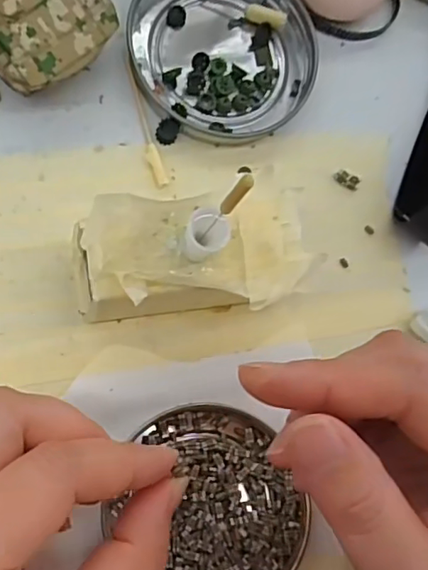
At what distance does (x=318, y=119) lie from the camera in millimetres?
269

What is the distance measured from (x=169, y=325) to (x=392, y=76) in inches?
6.13

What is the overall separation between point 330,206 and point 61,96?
0.121m

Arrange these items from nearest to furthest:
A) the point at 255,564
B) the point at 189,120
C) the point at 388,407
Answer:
the point at 388,407 < the point at 255,564 < the point at 189,120

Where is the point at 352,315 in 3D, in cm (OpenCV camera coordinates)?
(5.8, 1.6, 24.6)

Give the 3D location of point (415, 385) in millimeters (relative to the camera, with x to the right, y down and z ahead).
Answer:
(51, 27, 146)

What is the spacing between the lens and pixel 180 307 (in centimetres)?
22.6

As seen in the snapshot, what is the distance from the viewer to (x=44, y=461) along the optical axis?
0.128m

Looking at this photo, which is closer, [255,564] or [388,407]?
[388,407]

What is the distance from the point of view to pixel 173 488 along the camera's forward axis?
0.159m

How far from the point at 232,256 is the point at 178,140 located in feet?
0.227

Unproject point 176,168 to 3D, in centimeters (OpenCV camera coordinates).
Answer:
(-1.7, -4.5, 24.5)

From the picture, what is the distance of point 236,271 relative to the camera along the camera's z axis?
20.4 cm

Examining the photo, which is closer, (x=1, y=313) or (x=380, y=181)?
(x=1, y=313)

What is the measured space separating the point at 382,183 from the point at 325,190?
0.090ft

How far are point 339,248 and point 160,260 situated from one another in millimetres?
91

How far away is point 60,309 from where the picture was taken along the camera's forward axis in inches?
8.44

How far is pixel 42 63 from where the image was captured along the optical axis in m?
0.220

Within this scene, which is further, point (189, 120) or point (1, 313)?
point (189, 120)

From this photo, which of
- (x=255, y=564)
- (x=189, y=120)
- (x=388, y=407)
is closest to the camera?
(x=388, y=407)

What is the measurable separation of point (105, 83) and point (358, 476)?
0.613 feet

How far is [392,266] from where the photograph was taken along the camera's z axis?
0.850 feet

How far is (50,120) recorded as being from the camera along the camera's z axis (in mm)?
236
